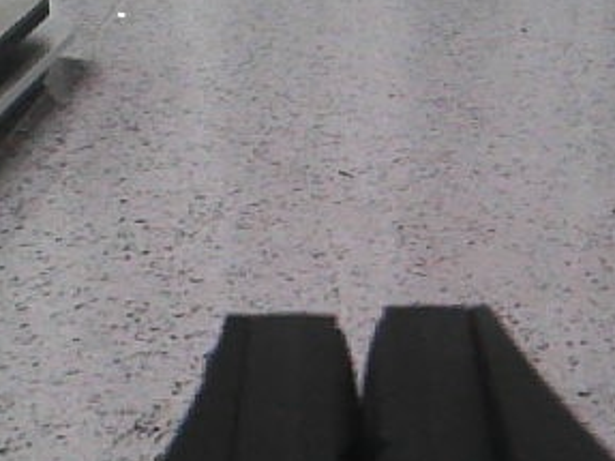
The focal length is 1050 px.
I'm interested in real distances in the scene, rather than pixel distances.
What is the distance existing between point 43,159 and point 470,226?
15.2 cm

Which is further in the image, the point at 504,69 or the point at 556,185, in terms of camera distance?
the point at 504,69

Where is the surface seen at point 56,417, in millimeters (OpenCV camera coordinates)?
(-59, 43, 257)

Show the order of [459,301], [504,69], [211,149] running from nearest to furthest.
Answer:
1. [459,301]
2. [211,149]
3. [504,69]

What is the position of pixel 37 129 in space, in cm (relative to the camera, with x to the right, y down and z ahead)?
(-10.1, -3.8, 39.6)

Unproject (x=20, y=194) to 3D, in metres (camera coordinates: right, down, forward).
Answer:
(-0.095, -0.012, 0.353)

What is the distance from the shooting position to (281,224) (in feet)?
1.095

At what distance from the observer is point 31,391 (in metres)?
0.266

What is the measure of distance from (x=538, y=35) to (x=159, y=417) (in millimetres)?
297

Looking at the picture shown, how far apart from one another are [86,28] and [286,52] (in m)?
0.099

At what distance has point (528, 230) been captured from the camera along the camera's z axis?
0.330 metres

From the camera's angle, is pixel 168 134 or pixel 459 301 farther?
pixel 168 134

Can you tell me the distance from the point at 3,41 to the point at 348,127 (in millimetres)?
129

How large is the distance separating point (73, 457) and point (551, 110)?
240 mm

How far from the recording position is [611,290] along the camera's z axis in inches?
11.85

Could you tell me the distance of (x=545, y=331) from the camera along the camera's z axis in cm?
28.5

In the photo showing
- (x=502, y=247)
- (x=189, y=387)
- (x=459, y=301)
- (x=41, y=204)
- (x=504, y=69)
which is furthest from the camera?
(x=504, y=69)

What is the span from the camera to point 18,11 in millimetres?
399

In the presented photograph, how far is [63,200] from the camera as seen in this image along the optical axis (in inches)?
13.71

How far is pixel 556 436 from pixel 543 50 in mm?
403

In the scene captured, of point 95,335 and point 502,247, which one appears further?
point 502,247

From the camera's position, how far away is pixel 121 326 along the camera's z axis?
288 millimetres

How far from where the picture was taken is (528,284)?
0.999 ft
